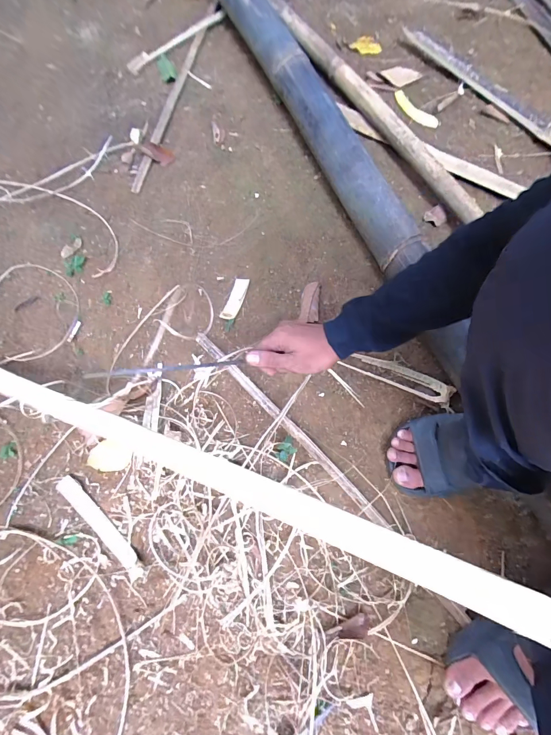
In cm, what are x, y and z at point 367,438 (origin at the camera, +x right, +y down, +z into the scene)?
(15.0, 11.7, 56.9)

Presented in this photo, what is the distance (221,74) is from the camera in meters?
0.920

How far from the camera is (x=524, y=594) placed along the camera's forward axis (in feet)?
0.811

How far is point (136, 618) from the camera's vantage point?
1.555 ft

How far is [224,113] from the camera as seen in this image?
86.4cm

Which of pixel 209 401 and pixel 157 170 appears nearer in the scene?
pixel 209 401

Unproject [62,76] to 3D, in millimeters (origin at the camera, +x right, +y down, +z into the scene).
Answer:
(-557, -761, 906)

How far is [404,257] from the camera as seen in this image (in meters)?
0.615

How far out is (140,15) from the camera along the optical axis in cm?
104.0

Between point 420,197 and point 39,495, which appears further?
point 420,197

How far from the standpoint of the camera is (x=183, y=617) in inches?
18.90

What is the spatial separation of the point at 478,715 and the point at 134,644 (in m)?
0.451

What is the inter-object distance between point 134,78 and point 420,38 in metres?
0.808

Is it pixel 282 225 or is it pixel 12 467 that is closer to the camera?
pixel 12 467

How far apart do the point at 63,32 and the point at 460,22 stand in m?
1.179

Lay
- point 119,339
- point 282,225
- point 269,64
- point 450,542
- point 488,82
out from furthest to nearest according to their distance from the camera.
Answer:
1. point 488,82
2. point 269,64
3. point 282,225
4. point 119,339
5. point 450,542

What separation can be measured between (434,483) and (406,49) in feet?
3.901

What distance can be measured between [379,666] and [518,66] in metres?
1.426

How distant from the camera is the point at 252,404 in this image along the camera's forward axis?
59.2 centimetres

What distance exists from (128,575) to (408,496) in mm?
426

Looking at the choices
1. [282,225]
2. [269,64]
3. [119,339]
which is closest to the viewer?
[119,339]

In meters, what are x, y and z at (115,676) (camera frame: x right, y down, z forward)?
(-0.210, 0.404, 0.453)

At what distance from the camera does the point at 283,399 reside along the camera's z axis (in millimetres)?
588
